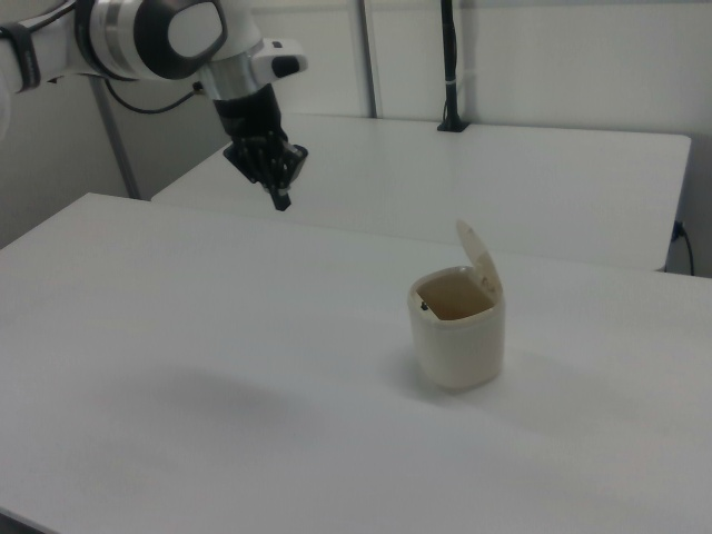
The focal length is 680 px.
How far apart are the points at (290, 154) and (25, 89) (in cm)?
30.7
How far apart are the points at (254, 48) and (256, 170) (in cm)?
16.9
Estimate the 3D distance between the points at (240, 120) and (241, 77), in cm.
5.7
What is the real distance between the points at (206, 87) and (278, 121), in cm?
9.7
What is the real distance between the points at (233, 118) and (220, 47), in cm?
9.2
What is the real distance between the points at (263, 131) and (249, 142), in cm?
4.6
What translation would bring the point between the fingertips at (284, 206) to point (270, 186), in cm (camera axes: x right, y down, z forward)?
-1.5, -2.5, -2.5
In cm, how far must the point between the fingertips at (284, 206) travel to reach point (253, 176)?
6.1
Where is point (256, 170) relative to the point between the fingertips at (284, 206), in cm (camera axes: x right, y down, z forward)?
-3.2, -4.3, -4.7
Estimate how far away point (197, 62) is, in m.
0.711
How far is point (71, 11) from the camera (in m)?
0.717
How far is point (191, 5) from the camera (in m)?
0.682
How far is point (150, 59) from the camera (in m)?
0.679
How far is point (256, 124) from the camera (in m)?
0.823
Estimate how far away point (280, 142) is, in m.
0.847
